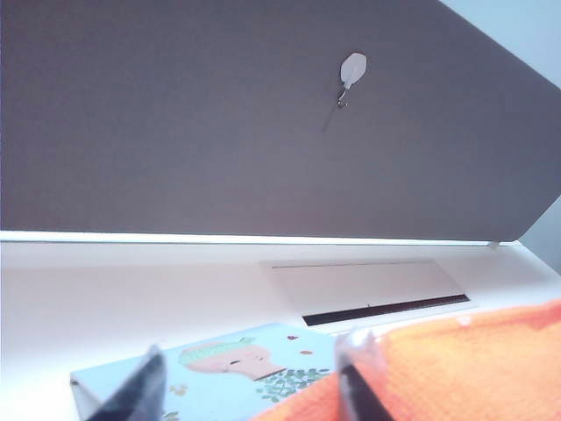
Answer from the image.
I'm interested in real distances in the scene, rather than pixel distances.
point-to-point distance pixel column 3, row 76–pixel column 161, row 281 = 22.0 centimetres
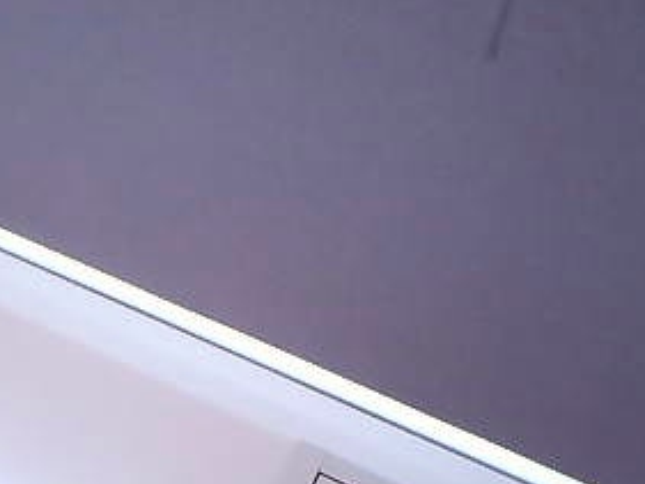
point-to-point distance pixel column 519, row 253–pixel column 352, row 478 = 11.8 centimetres
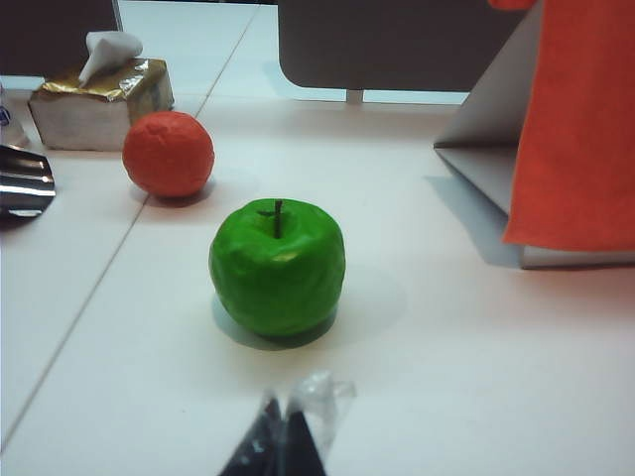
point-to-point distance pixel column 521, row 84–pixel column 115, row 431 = 38.0 centimetres
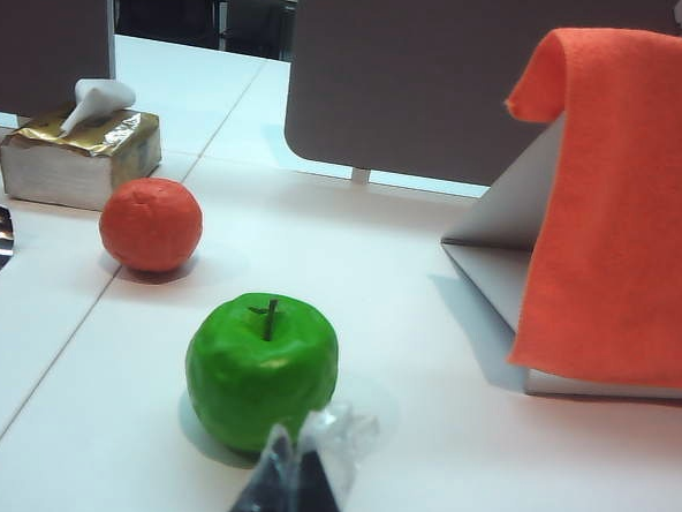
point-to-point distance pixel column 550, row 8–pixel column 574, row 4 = 2.5 centimetres
